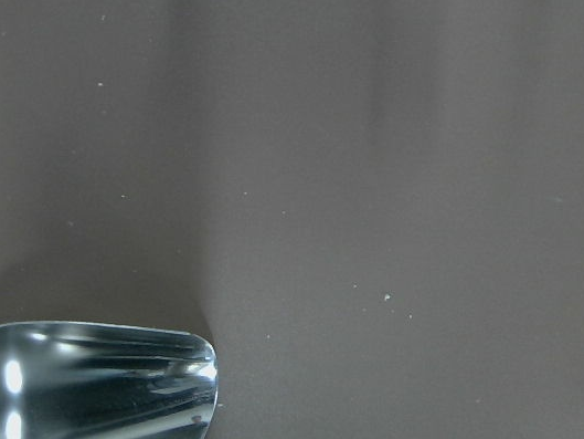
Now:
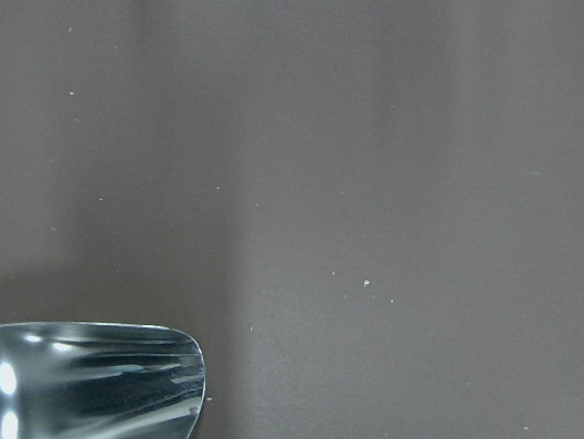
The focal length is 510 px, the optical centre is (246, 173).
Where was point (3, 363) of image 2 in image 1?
[11, 361]
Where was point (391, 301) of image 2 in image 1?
[410, 316]
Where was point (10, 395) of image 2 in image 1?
[15, 394]
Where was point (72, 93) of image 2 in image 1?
[100, 84]
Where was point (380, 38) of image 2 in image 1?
[418, 52]
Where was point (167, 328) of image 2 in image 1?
[181, 333]
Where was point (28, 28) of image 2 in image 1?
[56, 12]
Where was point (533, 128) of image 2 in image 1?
[561, 154]
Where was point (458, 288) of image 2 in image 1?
[476, 306]
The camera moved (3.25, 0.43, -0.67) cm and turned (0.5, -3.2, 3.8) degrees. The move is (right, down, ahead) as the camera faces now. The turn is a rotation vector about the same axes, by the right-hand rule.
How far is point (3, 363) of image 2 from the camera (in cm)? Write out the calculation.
Match in image 1: (11, 361)
Lens distortion: small
Without the rotation = (11, 361) rotated by (-0.5, 3.2, -3.8) degrees = (57, 376)
Parallax in x = 57 - 3 = 54 px
Pixels from centre = 57 - 246 = -189 px
Depth = (focal length * move right - pixels from centre * move ahead) / parallax = (510 * 3.25 - (-189) * (-0.67)) / 54 = (1657.5 - 126.63) / 54 = 1530.87 / 54 = 28.3 cm
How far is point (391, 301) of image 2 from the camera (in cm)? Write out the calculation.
Match in image 1: (410, 316)
Lens distortion: small
Without the rotation = (410, 316) rotated by (-0.5, 3.2, -3.8) degrees = (452, 311)
Parallax in x = 452 - 391 = 61 px
Pixels from centre = 452 - 246 = 206 px
Depth = (focal length * move right - pixels from centre * move ahead) / parallax = (510 * 3.25 - 206 * (-0.67)) / 61 = (1657.5 - (-138.02)) / 61 = 1795.52 / 61 = 29.4 cm
